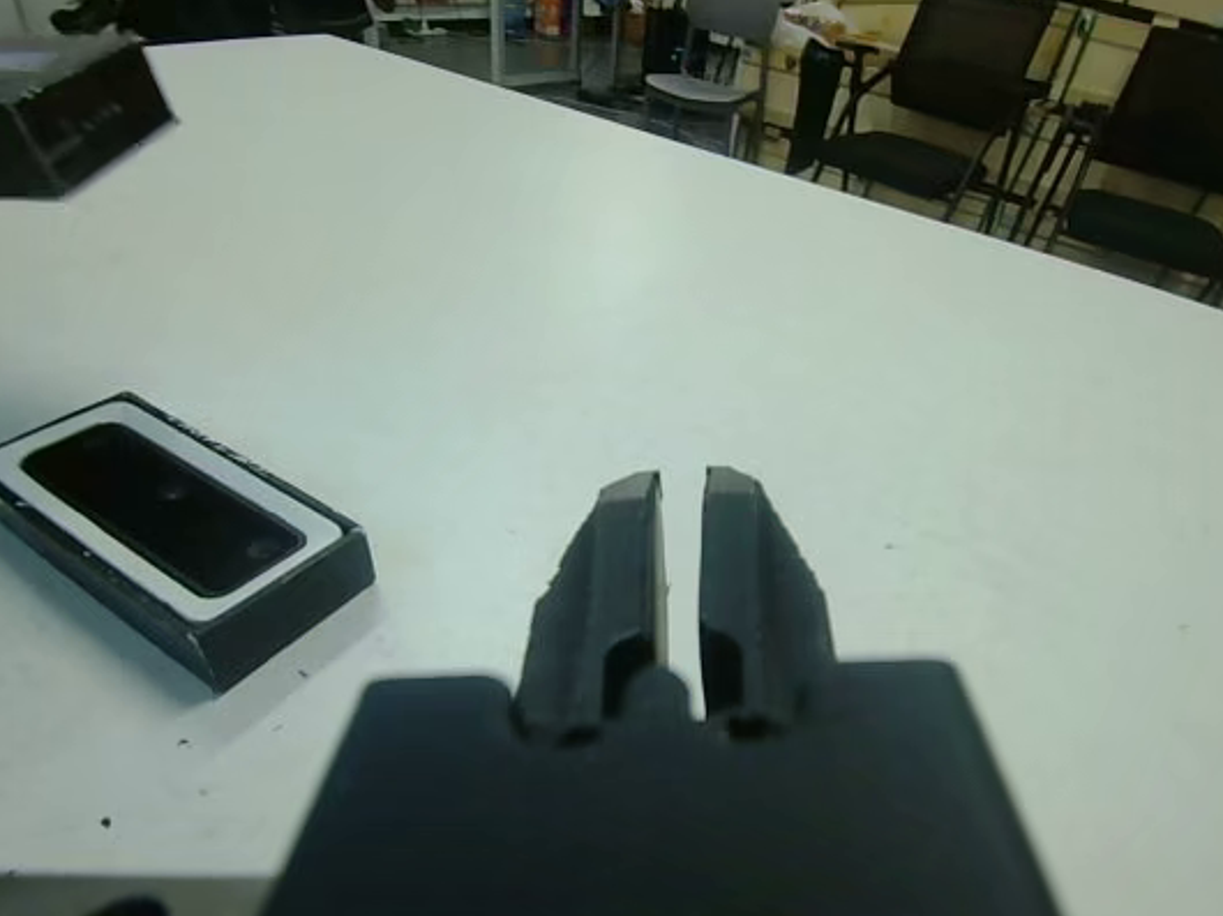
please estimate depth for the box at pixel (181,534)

About 18.0 centimeters

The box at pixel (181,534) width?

About 5.3 centimeters

